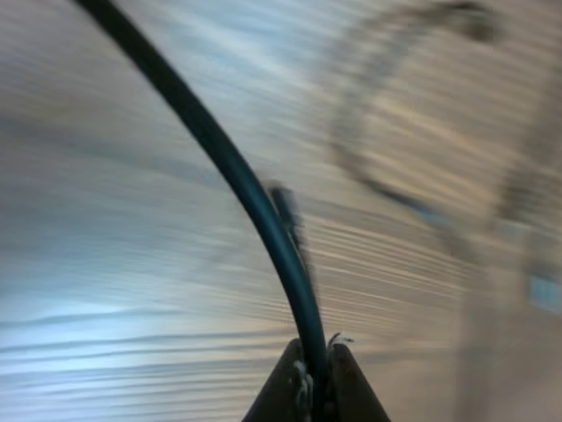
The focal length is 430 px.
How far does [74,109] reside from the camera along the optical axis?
0.22m

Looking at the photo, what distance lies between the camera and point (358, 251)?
281mm

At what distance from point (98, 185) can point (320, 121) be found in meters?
0.12

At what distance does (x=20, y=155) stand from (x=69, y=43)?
0.194ft

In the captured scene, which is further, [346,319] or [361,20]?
[346,319]

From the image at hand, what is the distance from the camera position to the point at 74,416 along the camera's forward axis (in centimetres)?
27.5

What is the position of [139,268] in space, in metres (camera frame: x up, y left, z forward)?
(-0.033, 0.079, 0.252)

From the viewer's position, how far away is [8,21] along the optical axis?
0.20 meters

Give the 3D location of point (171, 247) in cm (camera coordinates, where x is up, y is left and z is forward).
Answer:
(-2.1, 6.1, 25.2)

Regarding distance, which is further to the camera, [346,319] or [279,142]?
[346,319]

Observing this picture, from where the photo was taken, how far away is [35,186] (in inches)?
8.88

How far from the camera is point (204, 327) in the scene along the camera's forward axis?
0.27m

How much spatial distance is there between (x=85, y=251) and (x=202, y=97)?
0.10 metres

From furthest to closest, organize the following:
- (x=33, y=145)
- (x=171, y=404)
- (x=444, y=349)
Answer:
(x=444, y=349) > (x=171, y=404) > (x=33, y=145)

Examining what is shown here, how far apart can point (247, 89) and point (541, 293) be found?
11.40 inches

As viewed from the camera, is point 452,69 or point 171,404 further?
point 171,404

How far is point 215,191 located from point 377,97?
108 mm

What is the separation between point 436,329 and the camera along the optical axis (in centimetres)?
32.2

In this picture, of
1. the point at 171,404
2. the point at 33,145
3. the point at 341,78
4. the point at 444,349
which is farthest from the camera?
the point at 444,349

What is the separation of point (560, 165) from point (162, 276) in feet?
0.94

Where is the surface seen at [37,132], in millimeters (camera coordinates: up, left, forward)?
(38, 115, 217)

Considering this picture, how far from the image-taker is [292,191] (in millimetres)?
257

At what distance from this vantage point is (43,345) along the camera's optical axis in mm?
255
